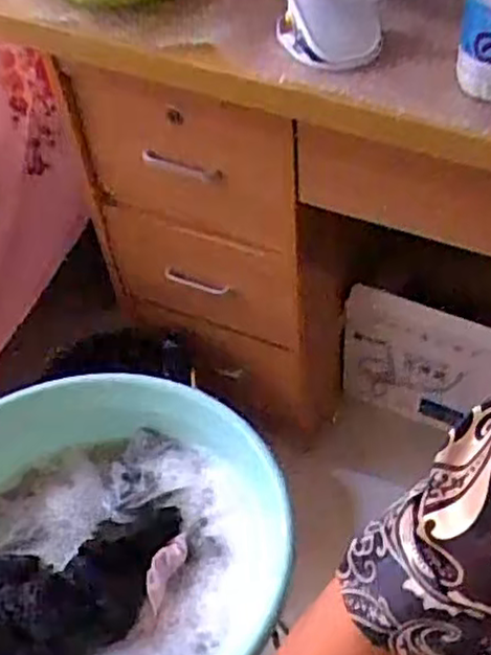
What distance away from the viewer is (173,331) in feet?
4.087

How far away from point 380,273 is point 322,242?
0.156 meters

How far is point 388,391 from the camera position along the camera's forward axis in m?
1.365

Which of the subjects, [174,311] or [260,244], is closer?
[260,244]

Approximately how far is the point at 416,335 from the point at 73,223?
1.988 ft

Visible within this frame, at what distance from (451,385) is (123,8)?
76.8cm

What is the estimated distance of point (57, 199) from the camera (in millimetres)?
1295

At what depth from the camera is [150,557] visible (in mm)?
656

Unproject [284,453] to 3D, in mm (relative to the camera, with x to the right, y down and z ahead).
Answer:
(74, 240, 1386)

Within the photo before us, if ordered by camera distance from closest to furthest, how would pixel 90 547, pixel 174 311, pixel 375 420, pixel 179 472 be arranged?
pixel 90 547 < pixel 179 472 < pixel 174 311 < pixel 375 420

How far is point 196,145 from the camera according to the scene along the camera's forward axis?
39.01 inches

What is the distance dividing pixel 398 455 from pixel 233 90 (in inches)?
33.58

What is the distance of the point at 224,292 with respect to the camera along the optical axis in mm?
1155

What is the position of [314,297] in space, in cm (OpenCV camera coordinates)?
(11.7, -4.7, 124.2)

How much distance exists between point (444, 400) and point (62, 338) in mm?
663

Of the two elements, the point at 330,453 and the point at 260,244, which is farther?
the point at 330,453

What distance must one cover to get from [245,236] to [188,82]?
0.962 feet

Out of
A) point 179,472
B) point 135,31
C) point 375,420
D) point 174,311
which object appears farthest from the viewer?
point 375,420

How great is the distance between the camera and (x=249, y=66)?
823mm

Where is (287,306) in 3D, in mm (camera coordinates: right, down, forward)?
(70, -32, 1221)

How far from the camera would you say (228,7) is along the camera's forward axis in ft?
2.904

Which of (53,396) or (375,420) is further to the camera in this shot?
(375,420)

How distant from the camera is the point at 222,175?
3.365 feet
